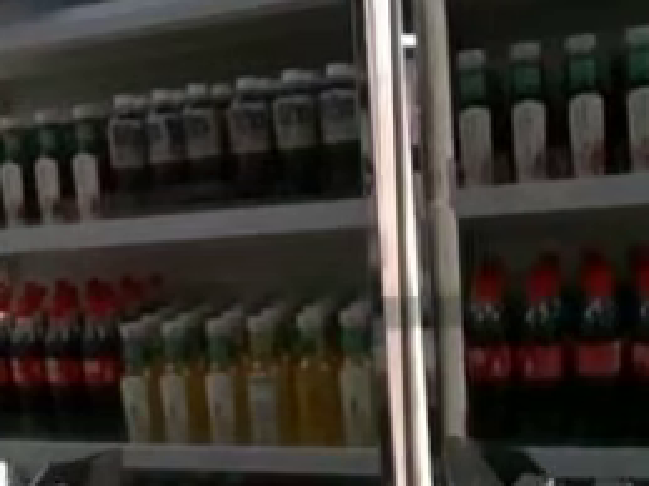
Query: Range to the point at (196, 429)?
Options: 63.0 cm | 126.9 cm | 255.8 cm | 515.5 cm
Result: 126.9 cm
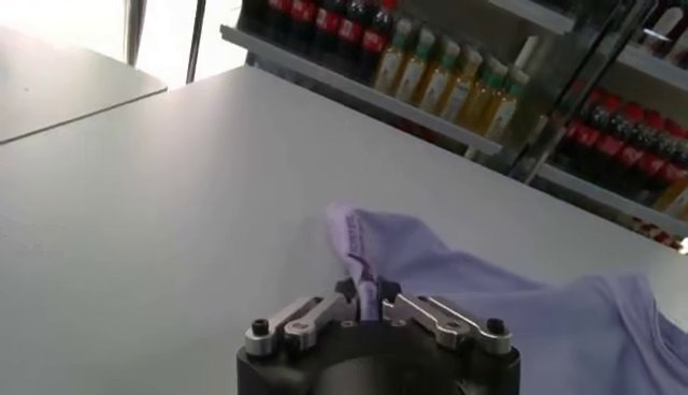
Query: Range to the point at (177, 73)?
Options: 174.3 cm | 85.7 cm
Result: 174.3 cm
